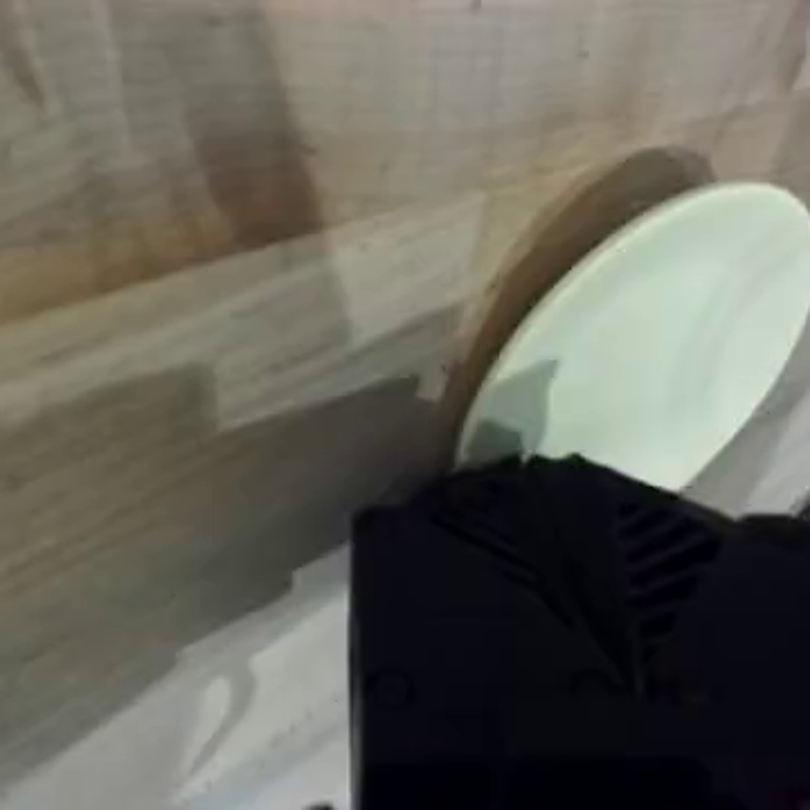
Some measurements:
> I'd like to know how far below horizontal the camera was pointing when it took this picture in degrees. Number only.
34
